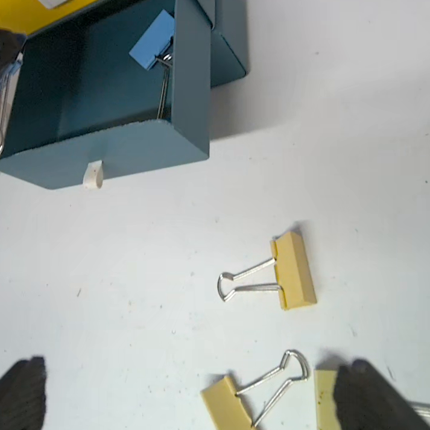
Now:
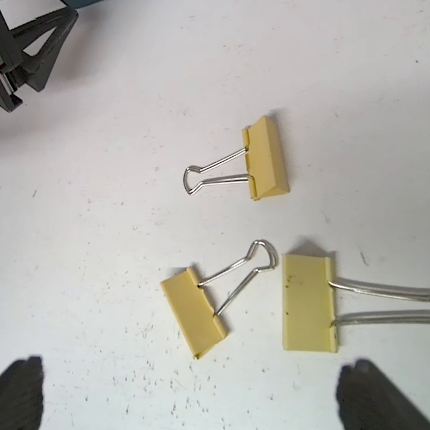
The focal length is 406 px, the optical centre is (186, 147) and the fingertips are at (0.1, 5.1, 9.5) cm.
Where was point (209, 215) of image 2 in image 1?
[243, 322]
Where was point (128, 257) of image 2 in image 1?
[168, 361]
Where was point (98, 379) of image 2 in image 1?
out of view
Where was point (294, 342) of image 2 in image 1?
out of view
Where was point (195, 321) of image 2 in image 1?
out of view
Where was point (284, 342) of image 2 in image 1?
out of view
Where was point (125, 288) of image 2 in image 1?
[166, 393]
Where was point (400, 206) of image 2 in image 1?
[421, 322]
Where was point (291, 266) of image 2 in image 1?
[322, 382]
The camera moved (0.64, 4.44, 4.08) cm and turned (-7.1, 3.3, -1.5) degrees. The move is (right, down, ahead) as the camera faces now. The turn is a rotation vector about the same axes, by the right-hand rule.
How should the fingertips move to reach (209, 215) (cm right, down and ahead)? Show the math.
Same point in image 1: (243, 322)
Lens distortion: small, but non-square pixels can throw off triangulation
Estimated depth ≈ 30.6 cm
Right of the camera ≈ 1.7 cm
Down from the camera ≈ 4.7 cm
From the fingertips = (right, down, depth) − fingertips = (1.7, 4.7, 30.6) − (0.1, 5.1, 9.5) = (1.6, -0.4, 21.1) cm
Between the fingers? no
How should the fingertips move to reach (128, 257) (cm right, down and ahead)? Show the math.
Same point in image 1: (168, 361)
Lens distortion: small, but non-square pixels can throw off triangulation
Estimated depth ≈ 32.6 cm
Right of the camera ≈ -4.7 cm
Down from the camera ≈ 8.2 cm
From the fingertips = (right, down, depth) − fingertips = (-4.7, 8.2, 32.6) − (0.1, 5.1, 9.5) = (-4.8, 3.1, 23.1) cm
Between the fingers? no
